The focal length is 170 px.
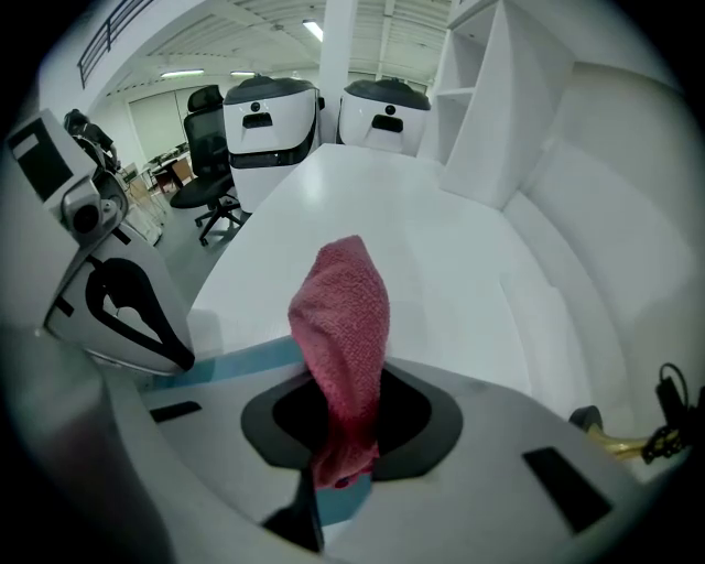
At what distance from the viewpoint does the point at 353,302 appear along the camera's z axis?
0.288 ft

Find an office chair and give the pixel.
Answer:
(204, 149)

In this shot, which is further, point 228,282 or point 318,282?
point 228,282

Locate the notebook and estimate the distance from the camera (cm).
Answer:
(246,359), 11.5 cm

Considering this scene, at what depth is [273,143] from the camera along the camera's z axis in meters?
0.730

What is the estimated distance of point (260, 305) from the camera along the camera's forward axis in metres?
0.148

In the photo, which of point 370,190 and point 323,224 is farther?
point 370,190

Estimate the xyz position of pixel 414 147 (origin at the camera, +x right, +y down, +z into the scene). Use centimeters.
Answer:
(34.6, -77.6, 82.3)

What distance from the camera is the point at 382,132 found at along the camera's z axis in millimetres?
770

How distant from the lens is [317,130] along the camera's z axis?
934 mm

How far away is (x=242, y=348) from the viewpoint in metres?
0.122

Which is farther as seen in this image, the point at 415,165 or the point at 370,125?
the point at 370,125

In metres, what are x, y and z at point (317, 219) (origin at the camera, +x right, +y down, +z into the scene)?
(-0.057, -0.084, 0.234)

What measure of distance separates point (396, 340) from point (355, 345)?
0.083 m

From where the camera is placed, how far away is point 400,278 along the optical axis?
18.9 centimetres

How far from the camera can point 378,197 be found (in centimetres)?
29.7

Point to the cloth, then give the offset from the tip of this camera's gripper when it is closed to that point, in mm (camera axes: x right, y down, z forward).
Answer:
(345,313), offset (1, -34, -22)

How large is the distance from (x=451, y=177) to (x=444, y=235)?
22.5 cm

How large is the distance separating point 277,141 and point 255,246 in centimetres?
94.4

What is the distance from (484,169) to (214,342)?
59.2cm
